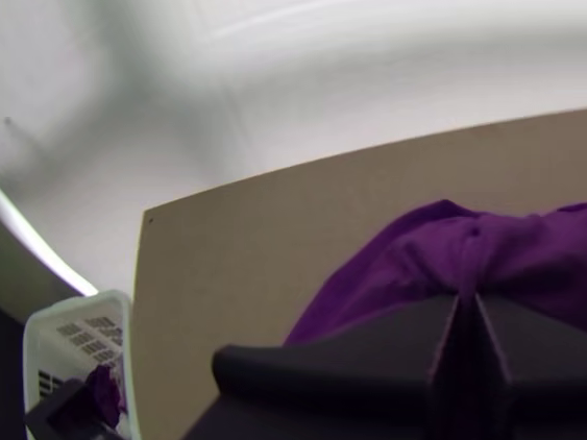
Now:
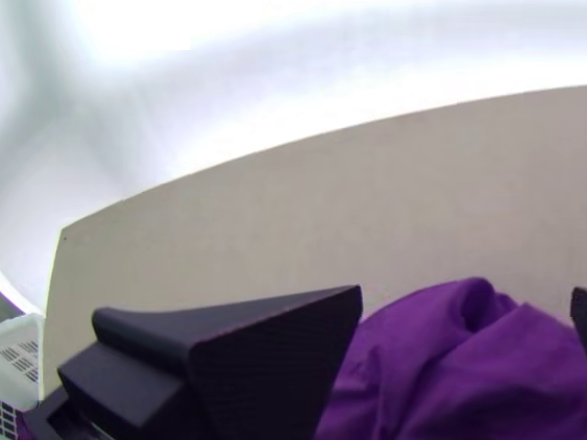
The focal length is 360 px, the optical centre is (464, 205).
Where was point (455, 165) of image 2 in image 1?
[522, 172]
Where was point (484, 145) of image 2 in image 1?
[544, 156]
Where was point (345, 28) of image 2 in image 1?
[437, 54]
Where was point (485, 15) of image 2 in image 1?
[547, 46]
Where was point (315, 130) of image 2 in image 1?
[401, 134]
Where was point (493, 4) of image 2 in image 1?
[554, 38]
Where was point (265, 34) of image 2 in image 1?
[370, 54]
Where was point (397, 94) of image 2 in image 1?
[471, 107]
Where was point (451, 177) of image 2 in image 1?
[521, 182]
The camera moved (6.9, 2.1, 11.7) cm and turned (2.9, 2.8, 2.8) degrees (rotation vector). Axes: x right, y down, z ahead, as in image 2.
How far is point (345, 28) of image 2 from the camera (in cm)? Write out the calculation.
In image 1: (437, 54)
Lens distortion: too large to triangulate
Depth ≈ 37.6 cm
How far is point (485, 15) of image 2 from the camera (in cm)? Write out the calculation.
In image 1: (547, 46)
Lens distortion: too large to triangulate
Depth ≈ 44.6 cm
